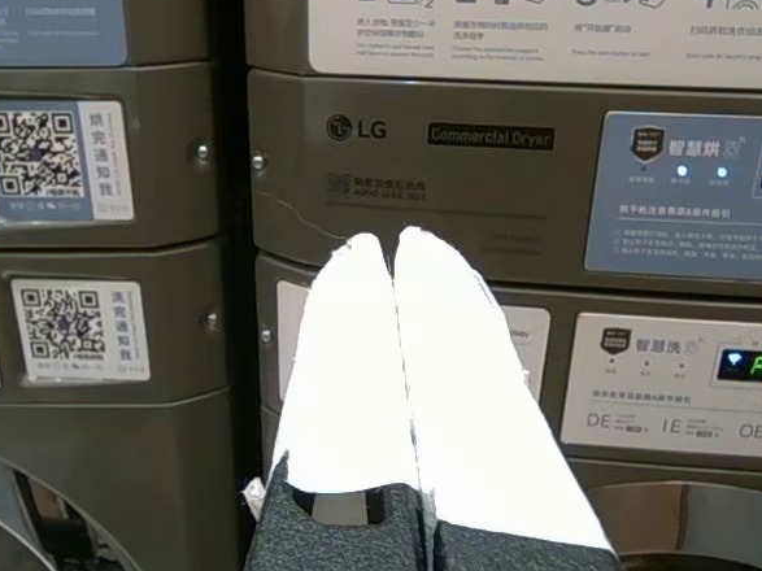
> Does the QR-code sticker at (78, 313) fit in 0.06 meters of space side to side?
No.
